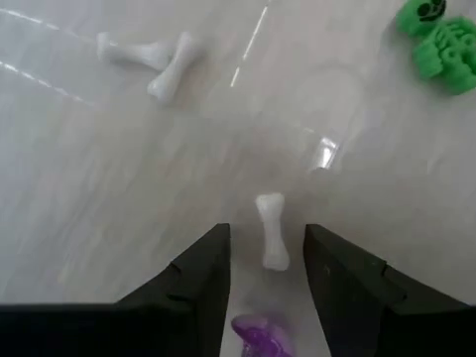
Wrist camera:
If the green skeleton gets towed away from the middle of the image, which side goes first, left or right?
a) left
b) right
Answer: b) right
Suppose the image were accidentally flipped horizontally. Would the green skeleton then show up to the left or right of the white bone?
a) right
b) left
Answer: b) left
